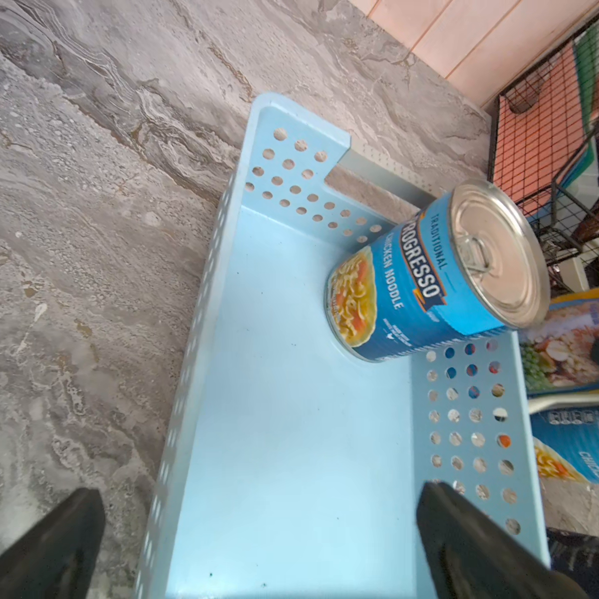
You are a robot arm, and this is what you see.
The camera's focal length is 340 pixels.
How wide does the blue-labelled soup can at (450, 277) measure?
approximately 7.2 centimeters

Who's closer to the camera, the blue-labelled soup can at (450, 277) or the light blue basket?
the blue-labelled soup can

